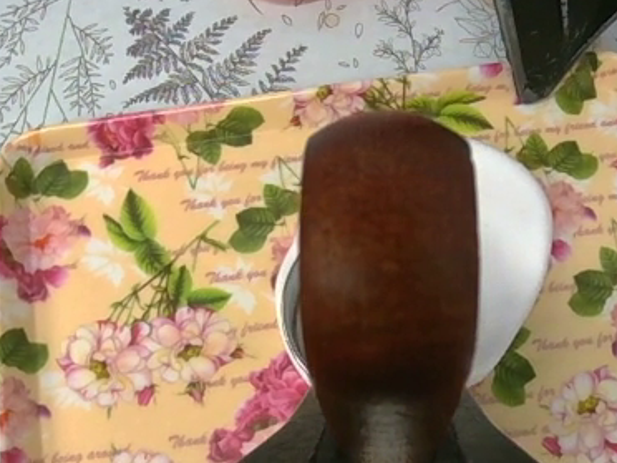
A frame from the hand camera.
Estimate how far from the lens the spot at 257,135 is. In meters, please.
0.337 m

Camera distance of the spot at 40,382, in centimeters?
30.8 cm

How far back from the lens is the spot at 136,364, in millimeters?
307 mm

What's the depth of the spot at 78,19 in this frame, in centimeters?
36.9 cm

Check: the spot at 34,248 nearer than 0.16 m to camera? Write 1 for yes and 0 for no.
0

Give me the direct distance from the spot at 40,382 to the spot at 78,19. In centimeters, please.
17.5 cm

